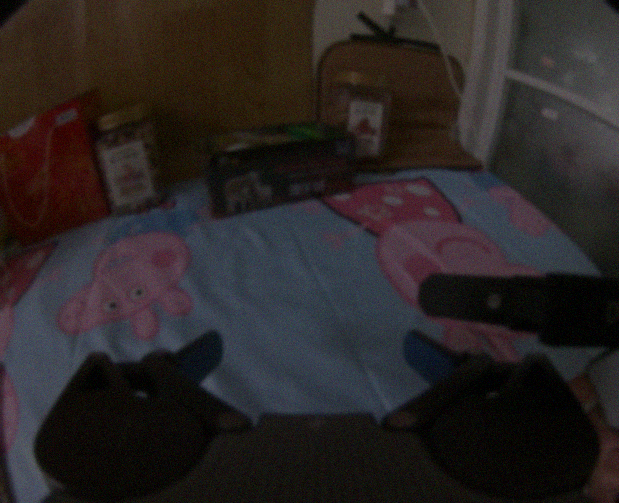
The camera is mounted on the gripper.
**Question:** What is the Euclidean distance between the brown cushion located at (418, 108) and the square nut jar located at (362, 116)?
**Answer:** approx. 21.2 cm

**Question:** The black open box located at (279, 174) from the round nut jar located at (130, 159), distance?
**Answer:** approx. 20.2 cm

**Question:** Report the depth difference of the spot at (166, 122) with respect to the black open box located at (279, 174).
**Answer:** approx. 7.4 cm

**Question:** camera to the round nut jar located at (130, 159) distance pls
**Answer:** approx. 29.8 cm

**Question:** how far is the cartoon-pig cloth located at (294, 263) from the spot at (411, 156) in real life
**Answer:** approx. 38.4 cm

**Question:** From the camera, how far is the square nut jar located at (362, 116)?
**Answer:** approx. 40.8 cm

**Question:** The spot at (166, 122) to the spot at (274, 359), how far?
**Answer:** approx. 43.4 cm

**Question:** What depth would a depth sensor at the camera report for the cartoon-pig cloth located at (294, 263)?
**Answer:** approx. 26.6 cm

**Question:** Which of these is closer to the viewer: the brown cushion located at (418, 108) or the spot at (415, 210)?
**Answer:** the spot at (415, 210)

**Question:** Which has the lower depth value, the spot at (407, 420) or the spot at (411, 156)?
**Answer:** the spot at (407, 420)

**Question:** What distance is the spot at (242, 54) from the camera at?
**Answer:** approx. 36.9 cm

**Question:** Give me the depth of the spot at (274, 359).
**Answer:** approx. 19.2 cm

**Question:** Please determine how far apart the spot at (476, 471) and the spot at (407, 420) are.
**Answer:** approx. 2.1 cm

